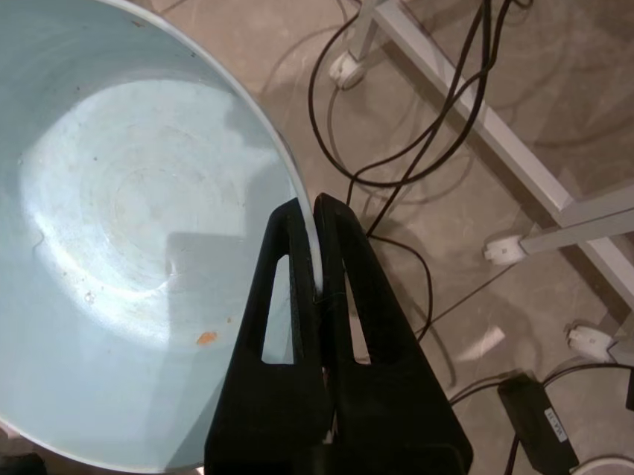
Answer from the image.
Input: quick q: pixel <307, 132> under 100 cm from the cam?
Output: yes
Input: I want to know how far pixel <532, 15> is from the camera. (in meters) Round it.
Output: about 0.76 m
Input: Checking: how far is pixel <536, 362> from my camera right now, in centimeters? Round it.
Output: about 68 cm
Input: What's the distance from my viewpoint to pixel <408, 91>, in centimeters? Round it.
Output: about 72 cm
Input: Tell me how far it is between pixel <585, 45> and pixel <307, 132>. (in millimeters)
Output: about 442 mm
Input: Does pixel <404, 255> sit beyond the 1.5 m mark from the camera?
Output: no
